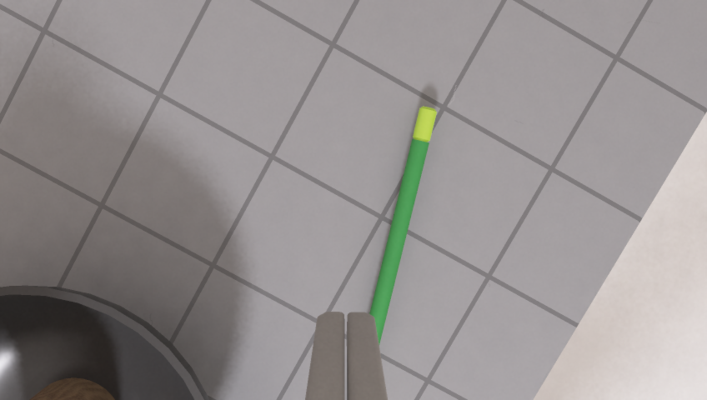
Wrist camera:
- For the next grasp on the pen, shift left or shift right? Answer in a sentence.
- Horizontally, the pen is offset from the gripper to the right.
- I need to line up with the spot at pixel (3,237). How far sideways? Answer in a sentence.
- To be in line with the spot at pixel (3,237), the fingertips should slide 14.3 cm left.
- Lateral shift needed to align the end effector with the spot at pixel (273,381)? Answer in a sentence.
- To line the gripper up with the spot at pixel (273,381), it needs to move 3.2 cm left.
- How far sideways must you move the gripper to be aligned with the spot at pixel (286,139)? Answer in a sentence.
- The lateral shift required before the jaws line up with the spot at pixel (286,139) is 2.4 cm left.
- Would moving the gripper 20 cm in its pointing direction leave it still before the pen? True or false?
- False
